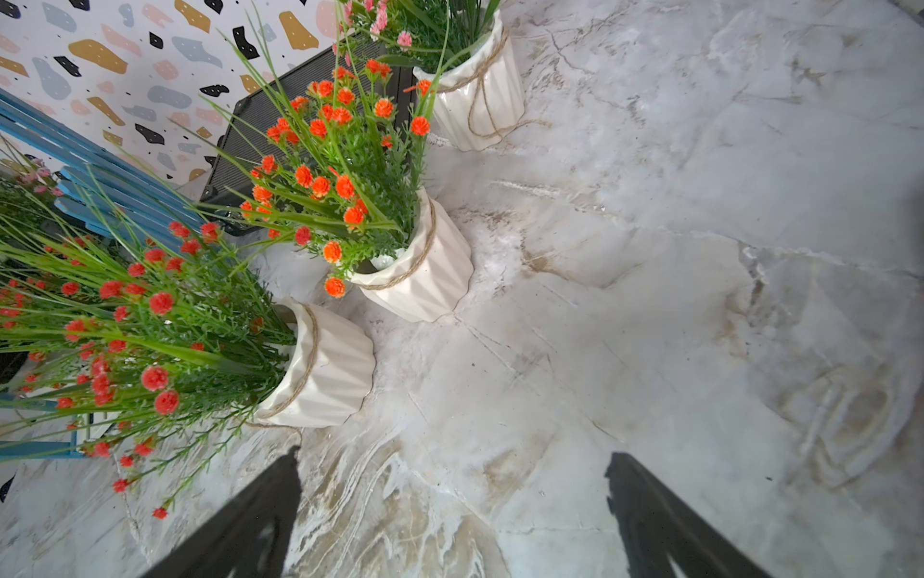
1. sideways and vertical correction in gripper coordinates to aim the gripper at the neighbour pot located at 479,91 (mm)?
right by 19 mm, then up by 104 mm
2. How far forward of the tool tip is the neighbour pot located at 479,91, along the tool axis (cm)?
26.2 cm
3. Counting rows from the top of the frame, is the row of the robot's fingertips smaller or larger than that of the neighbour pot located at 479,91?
larger
